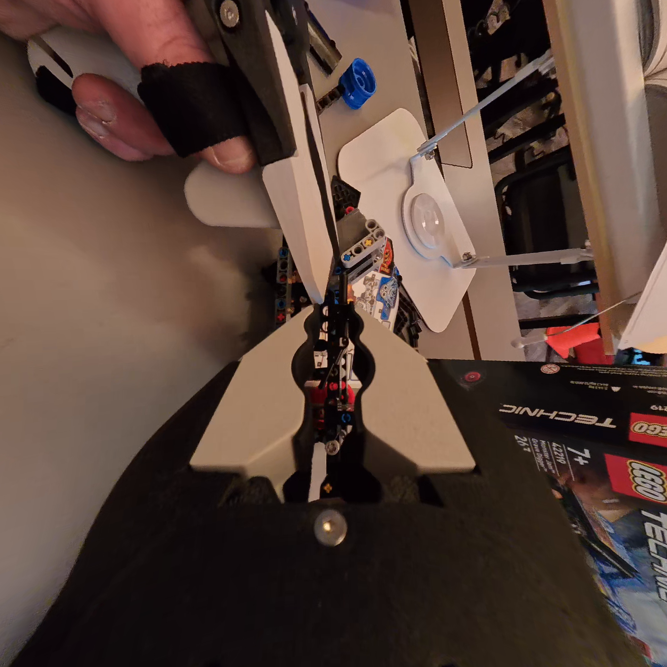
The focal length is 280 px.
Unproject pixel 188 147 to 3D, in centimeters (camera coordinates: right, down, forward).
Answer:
(-5.5, -7.0, 10.6)

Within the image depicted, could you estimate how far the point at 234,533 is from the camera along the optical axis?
0.159 feet

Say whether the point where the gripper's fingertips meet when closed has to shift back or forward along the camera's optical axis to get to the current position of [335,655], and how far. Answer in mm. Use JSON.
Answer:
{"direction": "back", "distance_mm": 115}

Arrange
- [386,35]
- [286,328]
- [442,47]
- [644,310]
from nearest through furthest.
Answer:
[286,328]
[644,310]
[386,35]
[442,47]

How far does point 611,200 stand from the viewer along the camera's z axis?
184mm

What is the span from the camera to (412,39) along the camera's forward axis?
13.87 inches

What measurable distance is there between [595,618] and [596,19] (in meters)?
0.26

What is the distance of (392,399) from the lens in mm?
80

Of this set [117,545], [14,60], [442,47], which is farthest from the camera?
[442,47]

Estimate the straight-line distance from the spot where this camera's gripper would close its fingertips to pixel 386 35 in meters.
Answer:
0.36

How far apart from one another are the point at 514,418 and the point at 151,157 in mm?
283

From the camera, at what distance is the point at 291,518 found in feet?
0.17

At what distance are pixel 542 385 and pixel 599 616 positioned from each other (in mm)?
191

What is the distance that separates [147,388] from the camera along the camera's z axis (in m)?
0.16

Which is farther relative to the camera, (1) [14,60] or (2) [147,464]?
(1) [14,60]

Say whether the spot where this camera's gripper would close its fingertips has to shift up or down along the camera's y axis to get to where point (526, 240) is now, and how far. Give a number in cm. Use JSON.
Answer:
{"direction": "up", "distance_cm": 36.0}

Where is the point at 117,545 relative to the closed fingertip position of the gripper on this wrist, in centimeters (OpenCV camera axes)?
(-3.9, 5.3, -10.3)

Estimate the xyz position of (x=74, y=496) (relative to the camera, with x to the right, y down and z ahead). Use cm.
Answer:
(-12.7, 8.0, 13.7)

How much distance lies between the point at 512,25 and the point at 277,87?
7.234ft

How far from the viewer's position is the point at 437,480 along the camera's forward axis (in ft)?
0.20

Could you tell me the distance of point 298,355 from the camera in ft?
0.32

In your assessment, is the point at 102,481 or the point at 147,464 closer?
the point at 147,464

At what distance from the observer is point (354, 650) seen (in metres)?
0.04

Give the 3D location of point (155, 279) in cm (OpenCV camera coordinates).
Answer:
(-10.4, -3.2, 16.4)

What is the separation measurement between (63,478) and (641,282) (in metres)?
0.36

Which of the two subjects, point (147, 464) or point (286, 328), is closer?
point (147, 464)

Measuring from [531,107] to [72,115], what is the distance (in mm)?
3501
